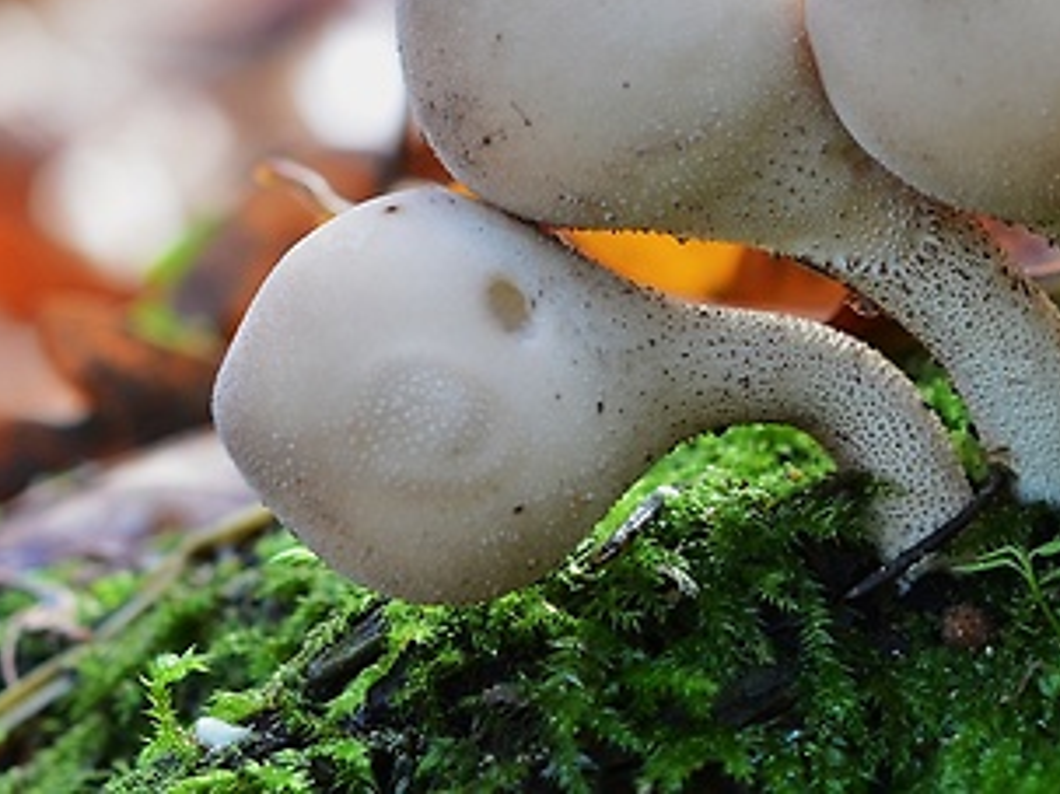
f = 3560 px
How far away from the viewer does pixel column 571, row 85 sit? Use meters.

~0.227 m

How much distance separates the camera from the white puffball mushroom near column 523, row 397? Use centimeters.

~23.1 cm

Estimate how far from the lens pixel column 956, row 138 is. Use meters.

~0.224 m

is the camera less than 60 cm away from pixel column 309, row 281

yes

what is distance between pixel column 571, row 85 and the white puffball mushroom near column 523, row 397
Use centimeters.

~2.1 cm

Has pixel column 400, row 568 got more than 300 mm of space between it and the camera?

no

